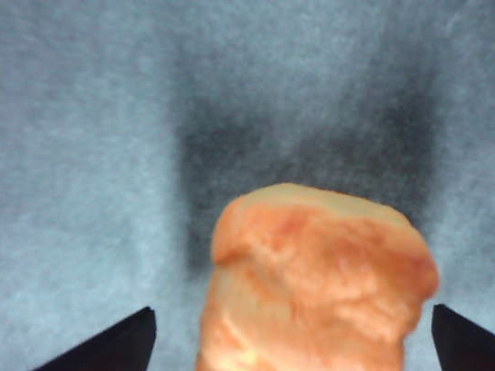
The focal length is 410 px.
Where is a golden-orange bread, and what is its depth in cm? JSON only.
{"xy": [325, 275], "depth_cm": 8.8}
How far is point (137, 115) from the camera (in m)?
0.12
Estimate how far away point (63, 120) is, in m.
0.13
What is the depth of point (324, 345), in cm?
9.0
